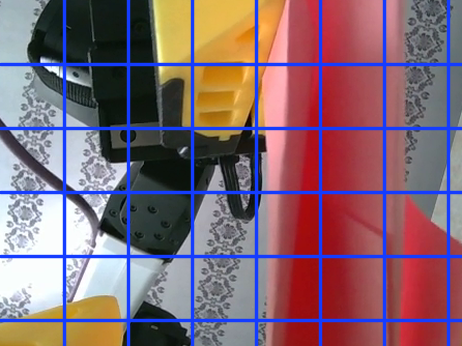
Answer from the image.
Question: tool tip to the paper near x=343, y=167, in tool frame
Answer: 0.013 m right, 0.043 m up, 0.009 m back.

